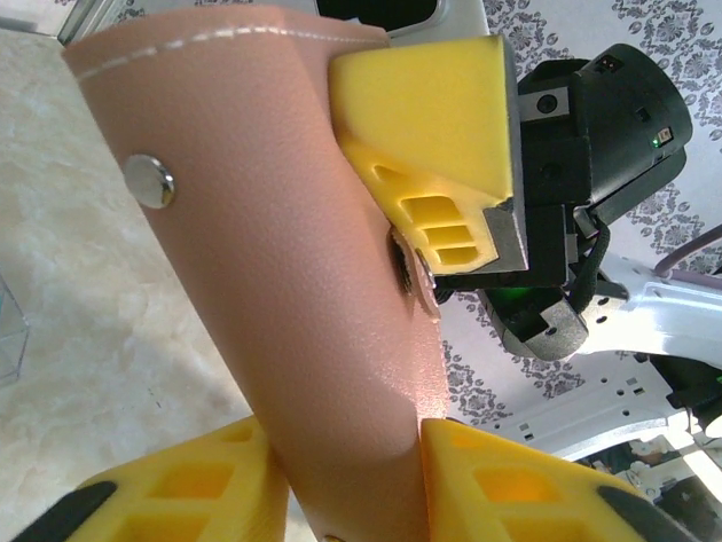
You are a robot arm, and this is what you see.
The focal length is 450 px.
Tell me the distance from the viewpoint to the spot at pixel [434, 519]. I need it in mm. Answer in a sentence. The distance from the camera to the spot at pixel [434, 519] is 75 millimeters.
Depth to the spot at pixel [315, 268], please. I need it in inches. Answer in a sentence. Measured from the camera, the spot at pixel [315, 268] is 2.5 inches away.
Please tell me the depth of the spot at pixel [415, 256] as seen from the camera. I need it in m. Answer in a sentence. The spot at pixel [415, 256] has a depth from the camera of 0.097 meters.
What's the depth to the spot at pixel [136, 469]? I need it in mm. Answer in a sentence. The z-distance from the camera to the spot at pixel [136, 469] is 67 millimeters.
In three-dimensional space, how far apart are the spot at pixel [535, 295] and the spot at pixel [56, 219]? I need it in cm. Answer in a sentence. The distance of the spot at pixel [535, 295] from the spot at pixel [56, 219] is about 45.2 centimeters.
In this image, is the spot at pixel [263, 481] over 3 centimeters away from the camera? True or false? true
